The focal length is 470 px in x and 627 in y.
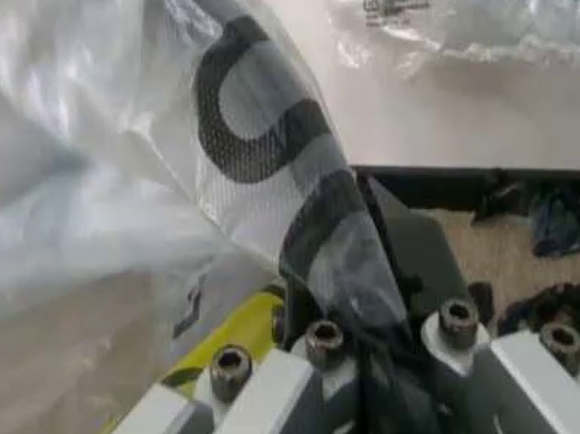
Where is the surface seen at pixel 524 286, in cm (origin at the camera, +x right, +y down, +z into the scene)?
(25.5, 5.7, 50.6)

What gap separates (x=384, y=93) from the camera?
0.57 meters

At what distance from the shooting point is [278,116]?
110 millimetres

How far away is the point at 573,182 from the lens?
50.3 centimetres

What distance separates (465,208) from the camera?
0.59 meters

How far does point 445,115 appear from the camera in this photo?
0.54 metres

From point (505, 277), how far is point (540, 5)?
24.4 centimetres

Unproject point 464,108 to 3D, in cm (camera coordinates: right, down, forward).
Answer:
(19.8, -9.2, 52.6)

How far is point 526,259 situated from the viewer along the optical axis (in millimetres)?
523

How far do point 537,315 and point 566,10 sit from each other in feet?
0.75

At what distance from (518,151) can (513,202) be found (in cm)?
4.7

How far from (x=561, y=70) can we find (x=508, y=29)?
11.7cm

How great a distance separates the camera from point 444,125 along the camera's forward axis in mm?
552

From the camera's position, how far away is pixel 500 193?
542 millimetres

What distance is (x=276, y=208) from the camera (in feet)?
0.36

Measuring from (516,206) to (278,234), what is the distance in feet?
1.68

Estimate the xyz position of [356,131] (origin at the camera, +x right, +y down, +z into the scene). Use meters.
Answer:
(0.090, -0.085, 0.621)

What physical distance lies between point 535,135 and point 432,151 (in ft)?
0.39
